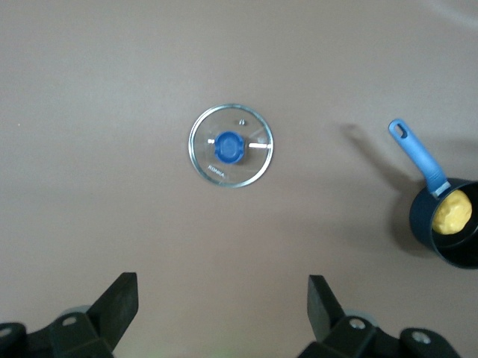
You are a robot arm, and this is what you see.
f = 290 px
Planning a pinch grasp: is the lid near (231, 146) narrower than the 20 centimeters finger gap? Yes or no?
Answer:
Yes
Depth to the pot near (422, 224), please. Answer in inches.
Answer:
Estimated at 22.0 inches.
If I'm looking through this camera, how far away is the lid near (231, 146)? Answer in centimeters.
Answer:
Somewhere near 54.6 centimeters.
